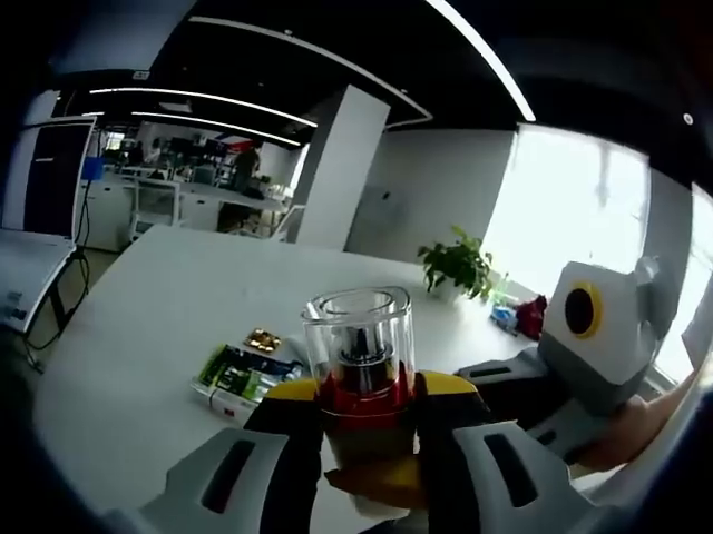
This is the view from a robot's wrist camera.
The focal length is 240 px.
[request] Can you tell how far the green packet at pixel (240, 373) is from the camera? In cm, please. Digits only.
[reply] 32.6
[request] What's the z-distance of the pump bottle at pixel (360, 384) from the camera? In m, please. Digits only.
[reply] 0.076
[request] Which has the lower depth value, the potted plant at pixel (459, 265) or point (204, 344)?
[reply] point (204, 344)
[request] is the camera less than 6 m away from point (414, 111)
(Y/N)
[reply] Y.
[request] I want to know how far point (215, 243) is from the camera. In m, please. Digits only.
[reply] 0.849
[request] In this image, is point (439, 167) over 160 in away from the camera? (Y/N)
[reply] N.
